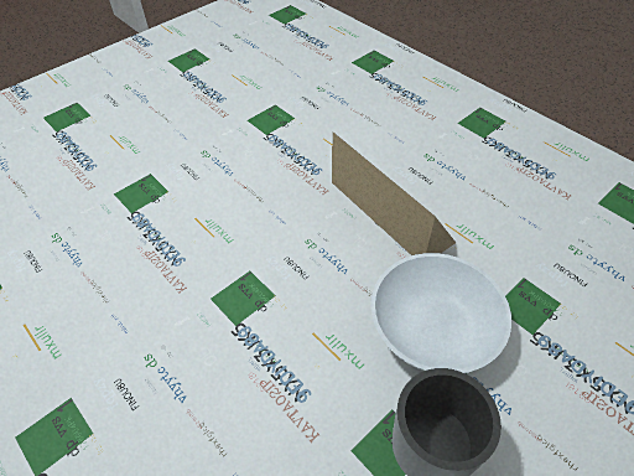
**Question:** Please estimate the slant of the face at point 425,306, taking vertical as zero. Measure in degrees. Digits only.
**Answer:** 90

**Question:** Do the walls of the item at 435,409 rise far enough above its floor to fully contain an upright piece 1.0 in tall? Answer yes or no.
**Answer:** yes

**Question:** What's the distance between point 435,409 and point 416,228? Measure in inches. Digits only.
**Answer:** 5.2

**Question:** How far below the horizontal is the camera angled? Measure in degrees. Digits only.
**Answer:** 51

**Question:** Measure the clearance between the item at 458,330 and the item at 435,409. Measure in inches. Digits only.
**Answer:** 0.3

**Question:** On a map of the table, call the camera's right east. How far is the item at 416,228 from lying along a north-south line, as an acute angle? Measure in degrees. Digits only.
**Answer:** 36

